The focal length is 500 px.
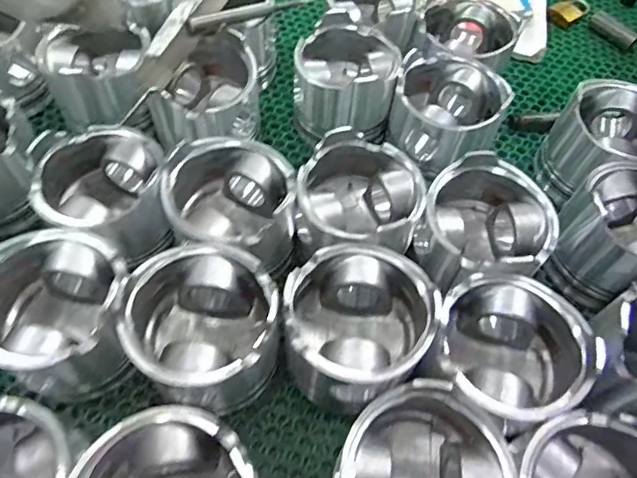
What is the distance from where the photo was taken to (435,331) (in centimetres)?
29.6

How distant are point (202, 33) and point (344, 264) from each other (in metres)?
0.237

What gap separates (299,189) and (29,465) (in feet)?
0.744

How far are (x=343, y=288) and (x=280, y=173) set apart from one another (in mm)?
96

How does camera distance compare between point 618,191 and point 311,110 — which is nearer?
point 618,191

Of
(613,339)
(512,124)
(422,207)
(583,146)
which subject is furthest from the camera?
(512,124)

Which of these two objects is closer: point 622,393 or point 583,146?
point 622,393

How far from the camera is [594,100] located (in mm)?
435

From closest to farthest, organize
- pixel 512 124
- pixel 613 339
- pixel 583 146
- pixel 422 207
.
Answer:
1. pixel 613 339
2. pixel 422 207
3. pixel 583 146
4. pixel 512 124

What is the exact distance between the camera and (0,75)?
0.442m

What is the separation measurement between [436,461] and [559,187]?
28.2 cm

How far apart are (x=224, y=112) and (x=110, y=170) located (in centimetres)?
10.1

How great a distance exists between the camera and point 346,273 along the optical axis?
0.335 m

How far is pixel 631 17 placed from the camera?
602 mm

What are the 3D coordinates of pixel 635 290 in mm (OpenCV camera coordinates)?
(206, 34, 327)

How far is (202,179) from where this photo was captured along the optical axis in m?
0.397

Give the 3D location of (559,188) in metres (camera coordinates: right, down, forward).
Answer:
(0.222, -0.047, 0.464)

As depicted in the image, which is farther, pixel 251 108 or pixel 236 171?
pixel 251 108

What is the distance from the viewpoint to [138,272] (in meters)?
0.308

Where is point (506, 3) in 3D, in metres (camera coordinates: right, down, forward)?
(0.206, -0.258, 0.552)

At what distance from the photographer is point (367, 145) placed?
38.0cm

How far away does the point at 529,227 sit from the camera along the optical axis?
359 millimetres

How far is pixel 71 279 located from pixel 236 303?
11.2cm
